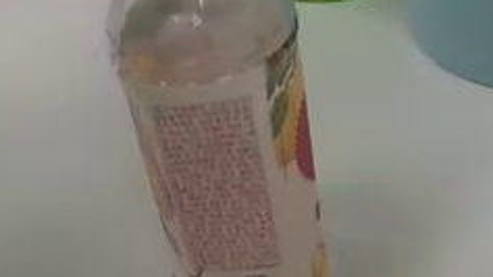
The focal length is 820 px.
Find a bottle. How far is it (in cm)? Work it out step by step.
Pixel: (219, 92)
Endpoints: (128, 100), (302, 71)
Size in pixels = √((302 − 128)² + (100 − 71)²) = 176 px
Real size ≈ 6.2 cm
Distance from the camera = focal length × real size / size in pixels = 820 × 6.2 / 176 = 28.9 cm
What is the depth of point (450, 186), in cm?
39.8
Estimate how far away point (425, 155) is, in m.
0.418
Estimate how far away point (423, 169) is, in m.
0.410
